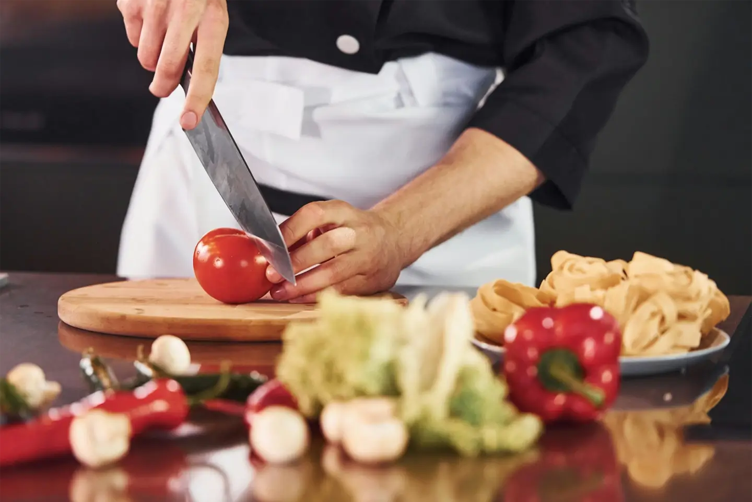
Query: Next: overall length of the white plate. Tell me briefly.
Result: Looks like 0.21 metres.
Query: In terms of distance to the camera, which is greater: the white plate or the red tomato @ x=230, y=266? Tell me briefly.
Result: Probably the red tomato.
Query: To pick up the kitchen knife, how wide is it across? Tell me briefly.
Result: 0.04 metres wide.
